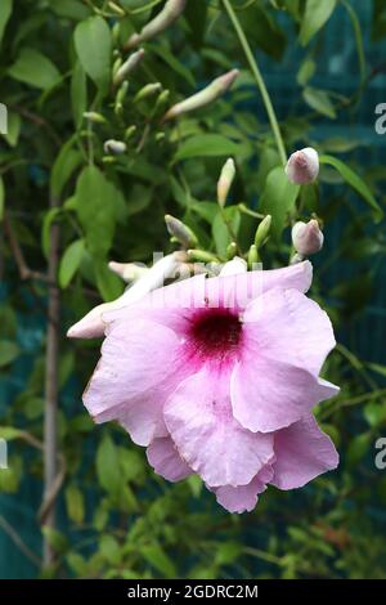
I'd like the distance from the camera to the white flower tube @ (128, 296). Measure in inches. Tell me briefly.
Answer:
Somewhere near 15.3 in.
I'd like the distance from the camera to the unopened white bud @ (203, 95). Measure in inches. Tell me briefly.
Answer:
Somewhere near 18.0 in.
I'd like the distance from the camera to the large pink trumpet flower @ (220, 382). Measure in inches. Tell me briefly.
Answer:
Somewhere near 14.3 in.
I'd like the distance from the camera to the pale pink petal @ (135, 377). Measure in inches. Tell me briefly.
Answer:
Somewhere near 14.2 in.
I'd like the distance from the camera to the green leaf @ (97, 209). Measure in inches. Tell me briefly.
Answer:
Somewhere near 18.6 in.
